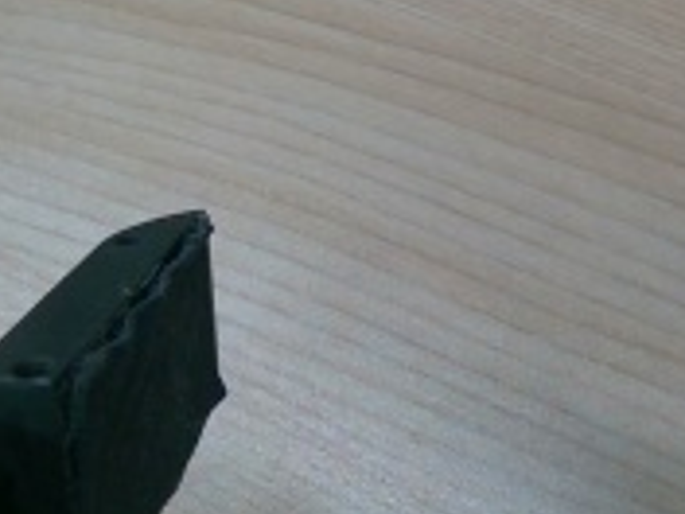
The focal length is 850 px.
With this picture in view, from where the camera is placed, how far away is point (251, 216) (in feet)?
0.530

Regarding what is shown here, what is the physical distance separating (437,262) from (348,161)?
0.093 ft

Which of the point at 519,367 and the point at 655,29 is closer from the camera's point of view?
the point at 519,367

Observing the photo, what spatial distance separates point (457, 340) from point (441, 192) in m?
0.031

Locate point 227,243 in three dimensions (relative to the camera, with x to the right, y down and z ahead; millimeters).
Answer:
(-21, -3, 159)

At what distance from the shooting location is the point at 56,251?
16.1cm

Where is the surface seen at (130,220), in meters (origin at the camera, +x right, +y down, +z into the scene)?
(-0.039, -0.007, 0.164)

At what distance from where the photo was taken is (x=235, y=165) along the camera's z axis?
16.8 cm

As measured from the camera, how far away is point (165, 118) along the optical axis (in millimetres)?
175

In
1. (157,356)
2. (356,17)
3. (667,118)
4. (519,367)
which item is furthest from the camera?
(356,17)

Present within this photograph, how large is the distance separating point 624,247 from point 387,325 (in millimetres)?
46

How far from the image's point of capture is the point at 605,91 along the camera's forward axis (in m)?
0.169

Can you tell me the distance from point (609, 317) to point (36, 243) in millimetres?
105

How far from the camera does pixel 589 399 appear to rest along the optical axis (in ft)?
0.452

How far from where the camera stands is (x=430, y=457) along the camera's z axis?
136 millimetres

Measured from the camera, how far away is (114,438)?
7.4 centimetres

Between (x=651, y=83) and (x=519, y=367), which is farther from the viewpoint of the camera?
(x=651, y=83)

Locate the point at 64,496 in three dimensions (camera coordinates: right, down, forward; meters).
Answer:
(-0.021, 0.018, 0.068)

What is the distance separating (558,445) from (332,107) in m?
0.081

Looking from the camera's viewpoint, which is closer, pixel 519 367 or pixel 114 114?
pixel 519 367

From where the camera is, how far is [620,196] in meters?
0.156

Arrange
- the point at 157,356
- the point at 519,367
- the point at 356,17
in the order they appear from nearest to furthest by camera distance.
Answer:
the point at 157,356
the point at 519,367
the point at 356,17

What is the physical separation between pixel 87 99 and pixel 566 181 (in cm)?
9.9
